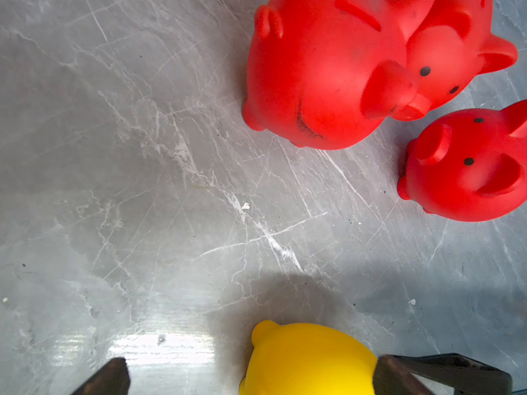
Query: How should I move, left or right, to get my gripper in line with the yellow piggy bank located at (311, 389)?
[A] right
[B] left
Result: [A]
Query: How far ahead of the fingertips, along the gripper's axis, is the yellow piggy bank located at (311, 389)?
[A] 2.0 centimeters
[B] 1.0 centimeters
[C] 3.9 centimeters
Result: [C]
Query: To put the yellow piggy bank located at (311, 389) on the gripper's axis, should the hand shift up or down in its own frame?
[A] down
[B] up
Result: [A]
